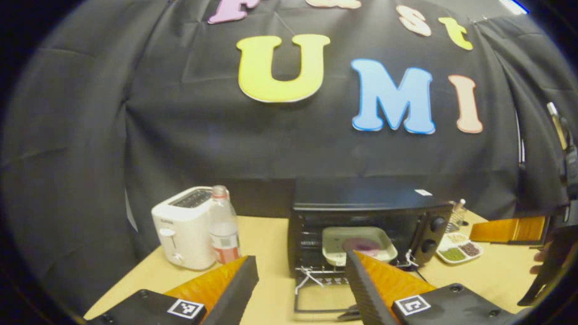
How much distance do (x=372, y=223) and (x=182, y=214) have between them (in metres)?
0.467

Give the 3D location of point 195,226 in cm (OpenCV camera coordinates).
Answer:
(-19.5, 14.9, 36.7)

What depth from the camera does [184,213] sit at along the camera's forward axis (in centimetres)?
36.8

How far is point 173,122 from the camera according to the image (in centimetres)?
67.7

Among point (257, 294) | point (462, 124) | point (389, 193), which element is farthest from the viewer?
point (462, 124)

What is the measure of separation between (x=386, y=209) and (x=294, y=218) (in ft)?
0.577

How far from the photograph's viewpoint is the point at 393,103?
65.6 cm

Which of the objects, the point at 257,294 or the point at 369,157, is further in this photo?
the point at 369,157

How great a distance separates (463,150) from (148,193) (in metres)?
1.405

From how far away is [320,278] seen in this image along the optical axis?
36.4 centimetres

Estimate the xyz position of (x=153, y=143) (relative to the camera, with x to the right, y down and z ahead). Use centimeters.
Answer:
(-55.4, -8.9, 68.5)

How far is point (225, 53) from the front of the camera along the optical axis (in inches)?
26.18

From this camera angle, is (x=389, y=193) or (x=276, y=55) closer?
(x=389, y=193)

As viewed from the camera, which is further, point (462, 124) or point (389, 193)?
point (462, 124)

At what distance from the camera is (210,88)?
2.189 ft

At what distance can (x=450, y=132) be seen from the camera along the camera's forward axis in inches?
25.43

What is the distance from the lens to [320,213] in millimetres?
349

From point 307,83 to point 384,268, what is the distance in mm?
688

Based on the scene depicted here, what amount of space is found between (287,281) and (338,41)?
922mm

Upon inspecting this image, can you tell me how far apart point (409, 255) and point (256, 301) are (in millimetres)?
358

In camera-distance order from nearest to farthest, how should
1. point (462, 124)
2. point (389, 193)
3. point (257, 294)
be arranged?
point (257, 294) → point (389, 193) → point (462, 124)

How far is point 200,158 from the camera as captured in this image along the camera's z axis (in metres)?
0.697

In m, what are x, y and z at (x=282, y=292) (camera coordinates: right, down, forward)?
(-0.017, 0.312, 0.341)
